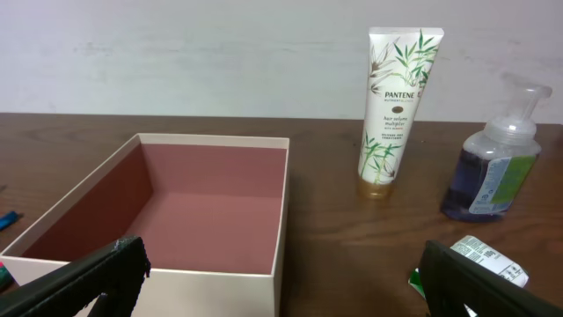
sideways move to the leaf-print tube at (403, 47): right: 0.129m
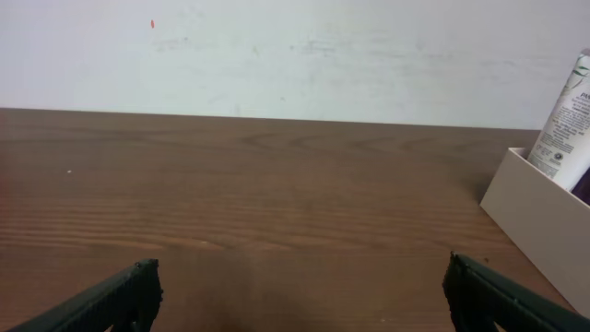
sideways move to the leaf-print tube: right: 0.276m
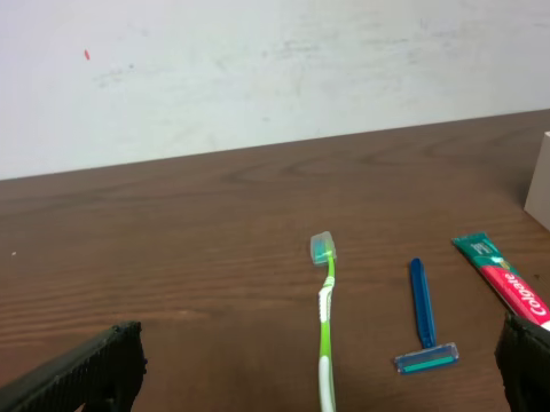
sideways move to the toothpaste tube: right: 0.153m
